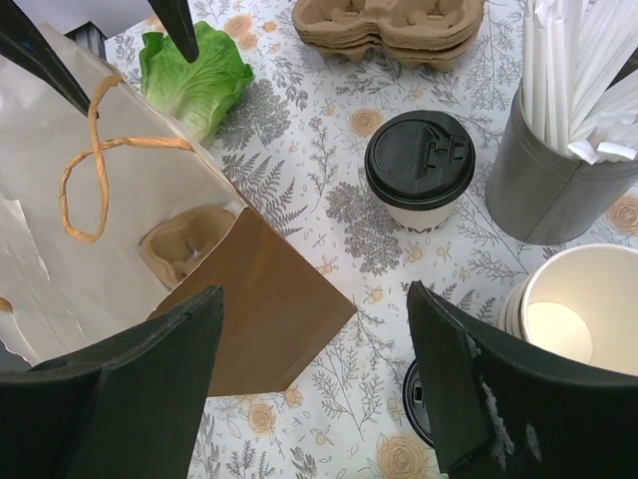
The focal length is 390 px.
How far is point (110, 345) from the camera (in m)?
0.088
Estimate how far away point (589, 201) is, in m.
0.285
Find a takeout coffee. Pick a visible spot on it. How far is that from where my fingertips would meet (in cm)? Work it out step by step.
Where the fingertips would meet: pixel (315, 294), depth ~ 14.9 cm
Takeout coffee: pixel (420, 155), depth ~ 31.5 cm
Forward = object depth - fingertip depth = 31.5 - 14.9 = 16.6 cm
Right of the fingertips ~ 8.3 cm
Down from the fingertips ~ -9.0 cm
Total distance = sqrt(forward**2 + right**2 + down**2) = sqrt(16.6**2 + 8.3**2 + (-9.0)**2) = 20.6 cm
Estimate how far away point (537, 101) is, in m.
0.273
